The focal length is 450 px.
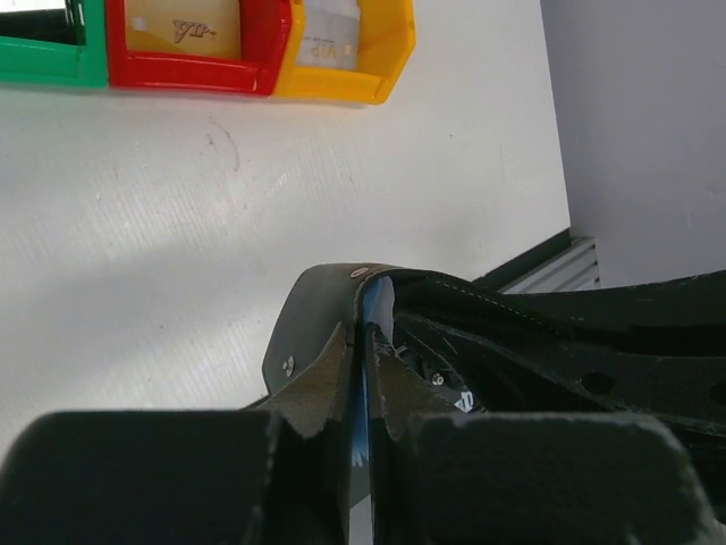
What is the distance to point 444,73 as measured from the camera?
516mm

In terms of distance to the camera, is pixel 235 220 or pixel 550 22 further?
pixel 550 22

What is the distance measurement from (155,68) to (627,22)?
59.4cm

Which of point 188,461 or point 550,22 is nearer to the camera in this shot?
point 188,461

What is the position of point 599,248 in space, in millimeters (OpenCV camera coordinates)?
(387, -52, 732)

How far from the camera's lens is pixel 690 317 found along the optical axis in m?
0.14

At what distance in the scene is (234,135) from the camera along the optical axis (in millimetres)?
384

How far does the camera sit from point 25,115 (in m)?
0.30

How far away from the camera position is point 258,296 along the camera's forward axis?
16.12 inches

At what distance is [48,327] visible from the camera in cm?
31.8

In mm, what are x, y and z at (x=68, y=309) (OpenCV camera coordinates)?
(-219, 22, 325)

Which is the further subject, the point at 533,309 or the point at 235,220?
the point at 235,220

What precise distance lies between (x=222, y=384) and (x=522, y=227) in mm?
449

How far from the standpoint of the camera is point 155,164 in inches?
13.79

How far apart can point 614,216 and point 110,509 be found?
0.79 metres

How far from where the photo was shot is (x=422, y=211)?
517 millimetres

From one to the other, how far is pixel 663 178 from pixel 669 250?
0.353ft
